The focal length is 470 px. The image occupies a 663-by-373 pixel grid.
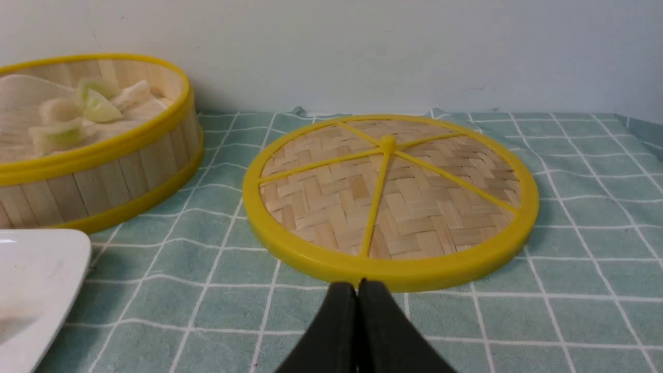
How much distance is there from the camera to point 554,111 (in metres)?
0.57

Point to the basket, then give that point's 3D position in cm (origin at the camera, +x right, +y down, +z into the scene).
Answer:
(98, 176), at (-19.2, -1.5, 37.2)

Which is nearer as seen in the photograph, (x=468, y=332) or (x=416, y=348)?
(x=416, y=348)

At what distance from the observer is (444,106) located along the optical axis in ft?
1.88

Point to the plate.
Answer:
(37, 270)

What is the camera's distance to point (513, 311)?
0.32 meters

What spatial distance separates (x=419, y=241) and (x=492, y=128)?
0.25 metres

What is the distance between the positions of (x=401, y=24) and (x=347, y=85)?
93mm

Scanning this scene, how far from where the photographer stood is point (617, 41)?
20.37 inches

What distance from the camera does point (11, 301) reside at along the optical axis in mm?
322

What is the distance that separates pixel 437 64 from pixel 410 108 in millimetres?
61

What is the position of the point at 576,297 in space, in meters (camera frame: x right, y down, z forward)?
(0.163, 0.071, 0.327)

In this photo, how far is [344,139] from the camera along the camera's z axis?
1.515 ft

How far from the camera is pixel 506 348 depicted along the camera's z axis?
0.29 meters

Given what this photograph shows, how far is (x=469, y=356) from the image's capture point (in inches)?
11.37

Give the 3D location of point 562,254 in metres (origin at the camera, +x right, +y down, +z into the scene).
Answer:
(0.169, 0.046, 0.363)

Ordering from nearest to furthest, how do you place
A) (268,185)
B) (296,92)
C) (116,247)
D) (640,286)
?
(640,286), (116,247), (268,185), (296,92)

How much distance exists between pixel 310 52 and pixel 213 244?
0.27 meters

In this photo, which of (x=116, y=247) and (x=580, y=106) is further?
(x=580, y=106)
